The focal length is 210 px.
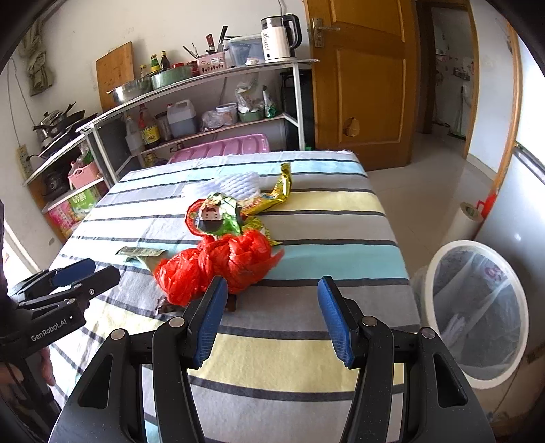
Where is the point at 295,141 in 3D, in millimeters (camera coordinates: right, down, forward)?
(152, -538, 1211)

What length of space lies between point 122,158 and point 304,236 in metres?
1.202

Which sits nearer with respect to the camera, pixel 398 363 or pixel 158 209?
pixel 398 363

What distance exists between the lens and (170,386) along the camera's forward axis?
4.4 centimetres

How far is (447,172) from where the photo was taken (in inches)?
49.32

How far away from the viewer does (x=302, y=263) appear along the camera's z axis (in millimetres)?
205

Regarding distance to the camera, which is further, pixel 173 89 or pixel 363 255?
pixel 173 89

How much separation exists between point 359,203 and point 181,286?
0.235 m

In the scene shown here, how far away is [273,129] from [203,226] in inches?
48.77

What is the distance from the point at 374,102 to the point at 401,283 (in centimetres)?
122.5

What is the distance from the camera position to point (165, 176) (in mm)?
411

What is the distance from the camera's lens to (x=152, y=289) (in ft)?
0.651

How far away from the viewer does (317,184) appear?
0.306 meters

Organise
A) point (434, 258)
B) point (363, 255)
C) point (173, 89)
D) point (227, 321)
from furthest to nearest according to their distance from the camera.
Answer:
point (173, 89) > point (434, 258) > point (363, 255) > point (227, 321)

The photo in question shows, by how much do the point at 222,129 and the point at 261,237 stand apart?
1111 mm

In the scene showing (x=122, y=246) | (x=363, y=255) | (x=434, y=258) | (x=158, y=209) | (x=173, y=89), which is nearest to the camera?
(x=363, y=255)

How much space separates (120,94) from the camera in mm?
696

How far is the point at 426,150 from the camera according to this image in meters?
1.569

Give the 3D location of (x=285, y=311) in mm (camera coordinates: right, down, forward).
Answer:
(13, 70, 170)

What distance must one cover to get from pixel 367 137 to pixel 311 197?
1.123 meters

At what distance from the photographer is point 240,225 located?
0.197 metres

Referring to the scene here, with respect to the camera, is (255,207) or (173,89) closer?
(255,207)

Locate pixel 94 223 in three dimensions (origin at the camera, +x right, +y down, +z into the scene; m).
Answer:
(-0.367, -0.011, 0.320)
